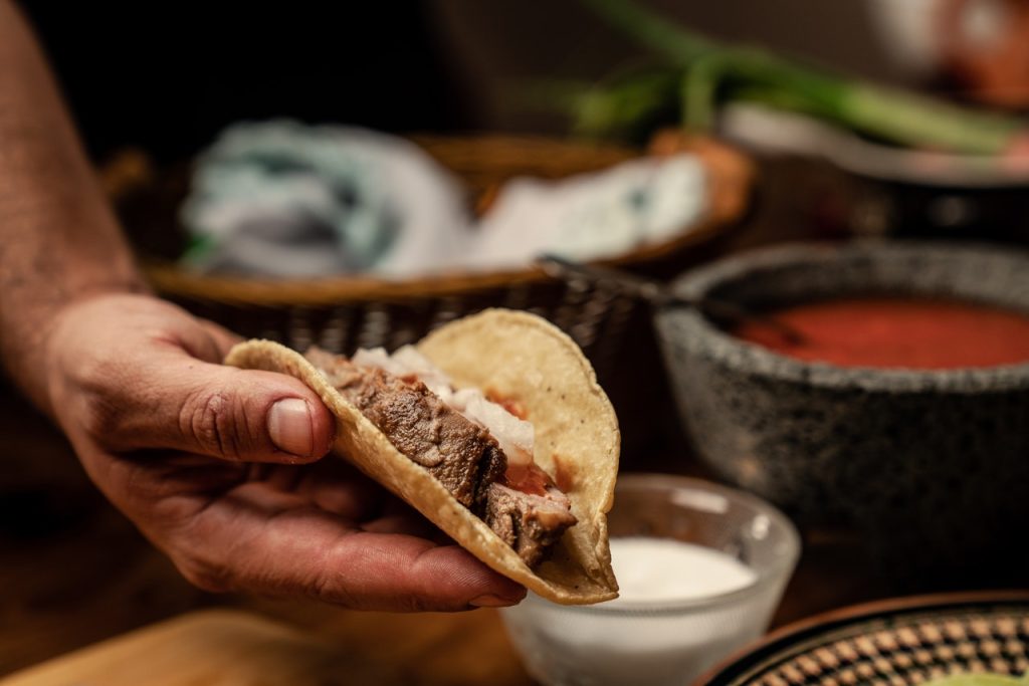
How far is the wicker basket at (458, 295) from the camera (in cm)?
86.6
